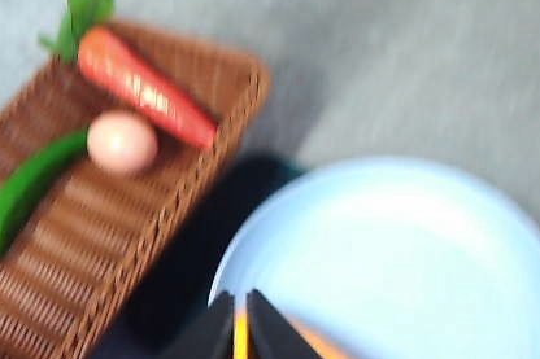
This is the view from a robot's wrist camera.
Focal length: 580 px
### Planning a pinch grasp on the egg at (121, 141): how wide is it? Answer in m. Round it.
0.05m

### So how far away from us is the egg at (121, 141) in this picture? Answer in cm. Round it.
43cm

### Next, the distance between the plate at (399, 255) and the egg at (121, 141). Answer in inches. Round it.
8in

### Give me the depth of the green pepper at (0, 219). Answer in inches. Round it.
17in

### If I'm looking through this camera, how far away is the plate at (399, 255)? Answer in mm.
368mm

